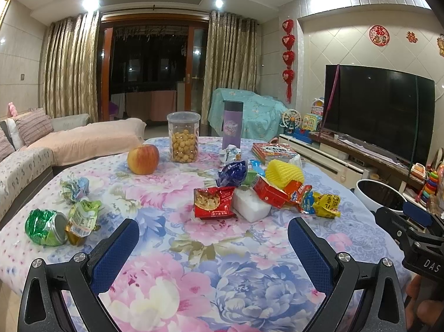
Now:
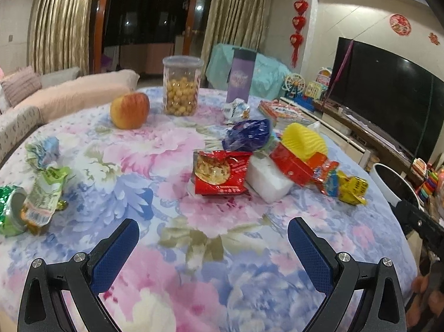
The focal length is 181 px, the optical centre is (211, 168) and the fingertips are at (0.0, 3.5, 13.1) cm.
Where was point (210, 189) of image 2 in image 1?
[205, 213]
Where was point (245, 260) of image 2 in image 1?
[231, 260]
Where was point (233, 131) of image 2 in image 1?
[222, 172]
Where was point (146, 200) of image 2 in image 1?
[160, 223]
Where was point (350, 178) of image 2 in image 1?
[322, 196]
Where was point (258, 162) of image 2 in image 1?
[242, 193]
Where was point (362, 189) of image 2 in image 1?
[334, 203]
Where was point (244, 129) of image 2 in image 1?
[229, 170]
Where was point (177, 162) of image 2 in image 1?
[182, 198]
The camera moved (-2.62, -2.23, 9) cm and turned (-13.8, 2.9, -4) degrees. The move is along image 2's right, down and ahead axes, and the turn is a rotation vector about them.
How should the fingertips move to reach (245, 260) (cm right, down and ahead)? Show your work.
Same point in image 1: (231, 260)
Lens distortion: noticeable, but triangulation still works here
With the camera's turn undone = (231, 260) rotated by (13.8, -2.9, 4) degrees = (216, 211)
Parallax in y = 211 - 260 = -49 px
Pixels from centre = 211 - 168 = 43 px
Depth = (focal length * move down - pixels from centre * move ahead) / parallax = (181 * (-2.23) - 43 * 9) / (-49) = (-403.63 - 387) / (-49) = -790.63 / (-49) = 16.1 cm
Right of the camera: about 3.3 cm
Down from the camera: about 9.3 cm
From the fingertips = (right, down, depth) - fingertips = (3.3, 9.3, 16.1) - (0.0, 3.5, 13.1) = (3.3, 5.8, 3.0) cm
Would the fingertips close on that exact spot? no
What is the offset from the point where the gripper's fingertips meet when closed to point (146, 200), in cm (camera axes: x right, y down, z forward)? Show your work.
Same point in image 1: (160, 223)
Lens distortion: too large to triangulate
Depth: about 20.8 cm
Right of the camera: about -7.9 cm
Down from the camera: about 3.9 cm
From the fingertips = (right, down, depth) - fingertips = (-7.9, 3.9, 20.8) - (0.0, 3.5, 13.1) = (-7.9, 0.4, 7.7) cm
Would the fingertips close on that exact spot? no
